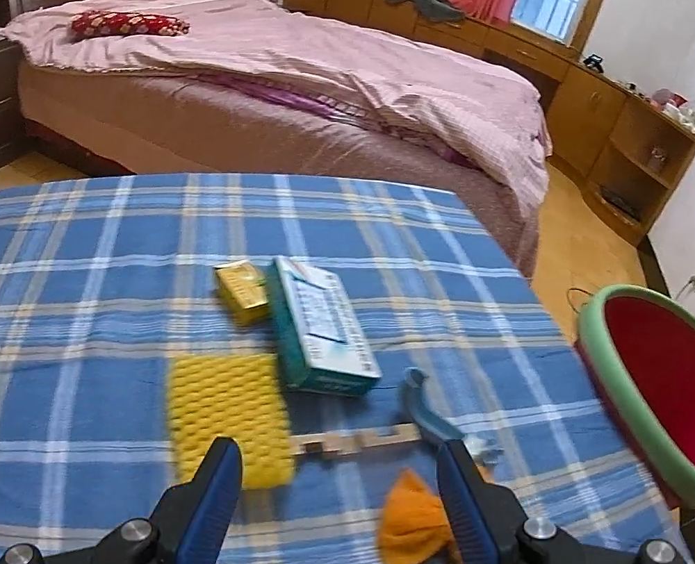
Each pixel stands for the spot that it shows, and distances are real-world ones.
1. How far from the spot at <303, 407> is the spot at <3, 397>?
~18 cm.
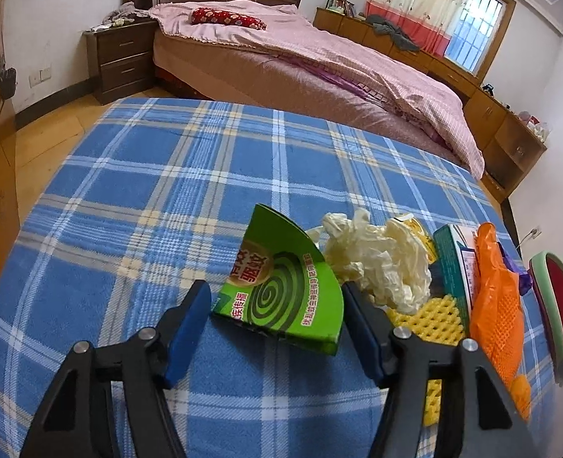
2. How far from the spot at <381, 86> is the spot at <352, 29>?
~267 cm.
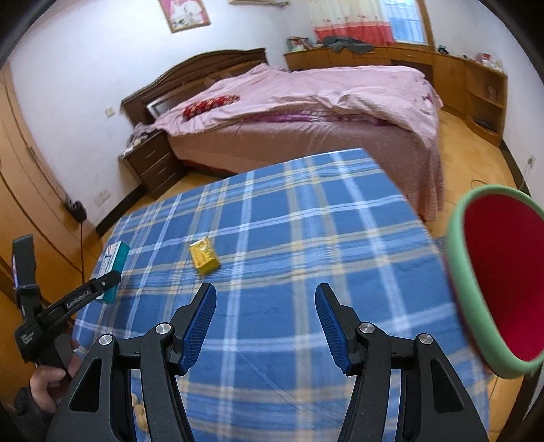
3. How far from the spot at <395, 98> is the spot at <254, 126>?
~66 cm.
